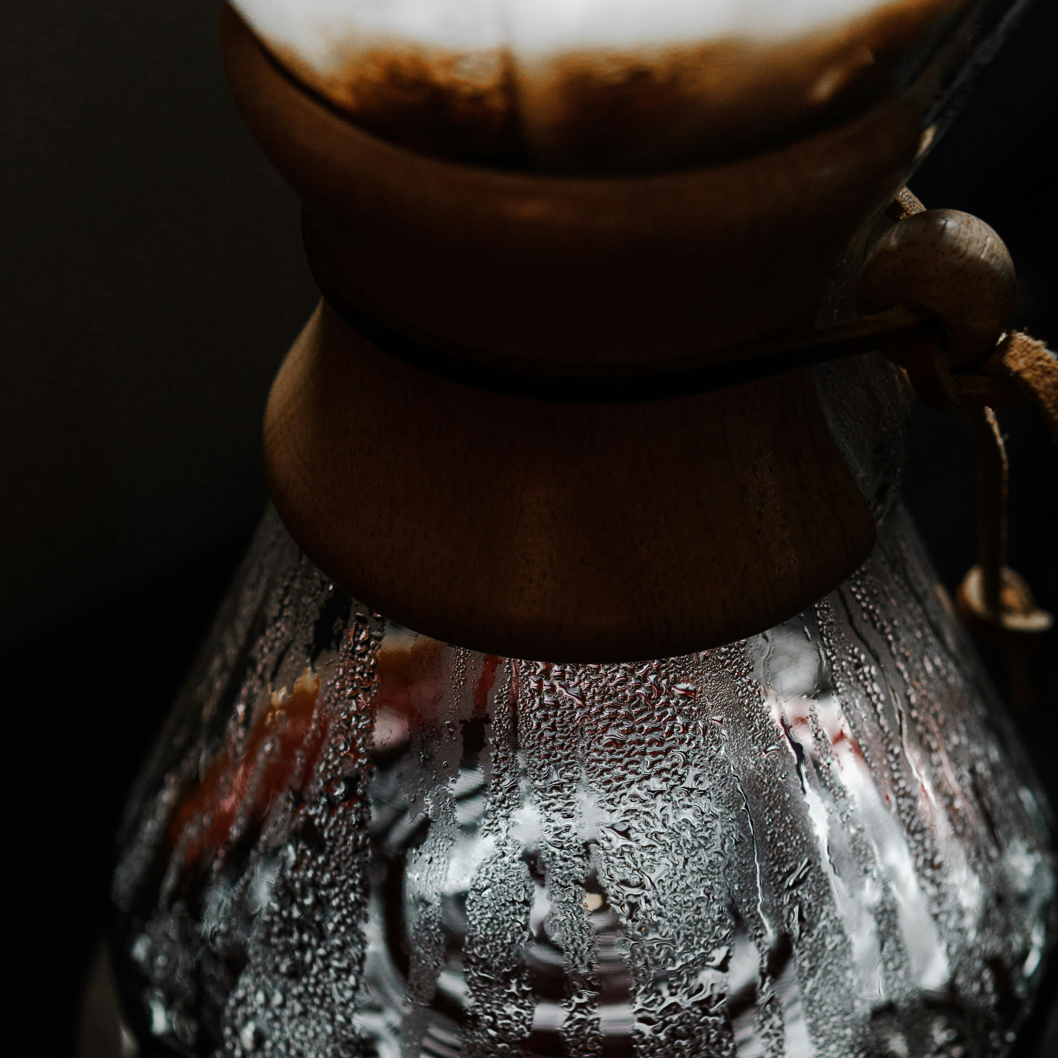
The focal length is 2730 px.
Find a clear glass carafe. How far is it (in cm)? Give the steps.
Location: (583, 910)
Endpoints: (114, 932), (1052, 896)
Span in the image = √((1052 - 114)² + (932 - 896)²) = 939 px
Real span ≈ 14.5 cm
Depth = focal length × real span / span in the image = 2730 × 14.5 / 939 = 42.2 cm
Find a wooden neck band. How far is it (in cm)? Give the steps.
Location: (565, 310)
Endpoints: (312, 321), (850, 474)
Span in the image = √((850 - 312)² + (474 - 321)²) = 559 px
Real span ≈ 7.2 cm
Depth = focal length × real span / span in the image = 2730 × 7.2 / 559 = 35.2 cm
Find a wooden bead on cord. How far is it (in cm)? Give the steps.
Location: (943, 280)
Endpoints: (883, 236), (1008, 326)
Span in the image = √((1008 - 883)² + (326 - 236)²) = 154 px
Real span ≈ 1.9 cm
Depth = focal length × real span / span in the image = 2730 × 1.9 / 154 = 33.7 cm
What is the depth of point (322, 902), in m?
0.427
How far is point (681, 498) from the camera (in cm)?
35.6
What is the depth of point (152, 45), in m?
0.556
